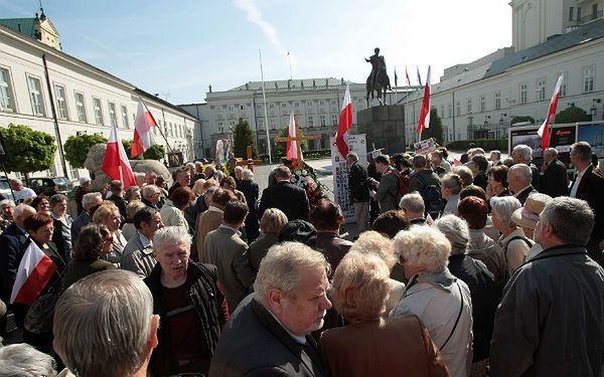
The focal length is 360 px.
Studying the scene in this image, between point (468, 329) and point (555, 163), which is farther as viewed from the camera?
point (555, 163)

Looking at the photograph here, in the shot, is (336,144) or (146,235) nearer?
(146,235)

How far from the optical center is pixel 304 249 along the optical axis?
158 centimetres

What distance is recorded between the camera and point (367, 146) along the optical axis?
1384 centimetres

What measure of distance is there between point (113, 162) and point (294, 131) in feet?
23.3

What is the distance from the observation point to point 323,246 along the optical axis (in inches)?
126

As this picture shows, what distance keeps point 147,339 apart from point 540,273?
1992 mm

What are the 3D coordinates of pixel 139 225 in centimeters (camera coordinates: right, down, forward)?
(-158, 36, 347)

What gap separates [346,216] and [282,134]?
50.0m

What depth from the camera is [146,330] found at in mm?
1256

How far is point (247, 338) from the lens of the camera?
133 cm

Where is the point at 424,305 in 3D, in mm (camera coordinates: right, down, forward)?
(673, 642, 1965)

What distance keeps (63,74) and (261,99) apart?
53335mm

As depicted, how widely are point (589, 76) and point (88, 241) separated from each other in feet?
155

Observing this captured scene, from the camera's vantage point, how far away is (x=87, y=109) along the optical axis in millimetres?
31312

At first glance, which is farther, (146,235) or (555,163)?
(555,163)

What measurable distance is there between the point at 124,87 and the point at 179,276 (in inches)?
1700

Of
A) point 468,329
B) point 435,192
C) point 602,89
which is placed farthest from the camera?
point 602,89

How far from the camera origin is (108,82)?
118 ft

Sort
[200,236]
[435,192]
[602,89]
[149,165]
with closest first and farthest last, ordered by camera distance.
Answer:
1. [200,236]
2. [435,192]
3. [149,165]
4. [602,89]

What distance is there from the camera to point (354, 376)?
4.99 ft

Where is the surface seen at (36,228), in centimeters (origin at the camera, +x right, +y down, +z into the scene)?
(-280, 43, 378)

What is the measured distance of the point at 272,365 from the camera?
48.9 inches
